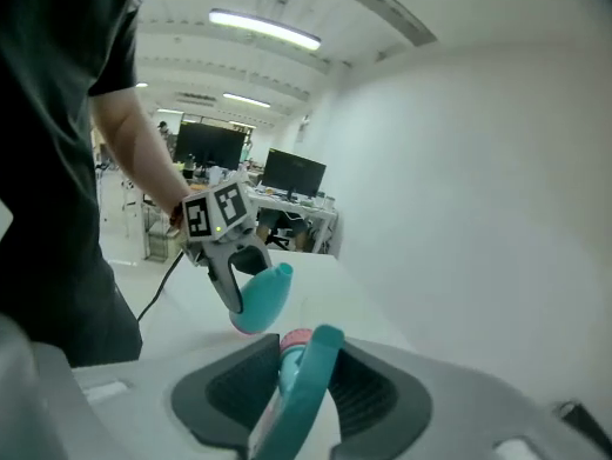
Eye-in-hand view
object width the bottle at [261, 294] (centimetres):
7.2
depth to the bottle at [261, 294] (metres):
0.254
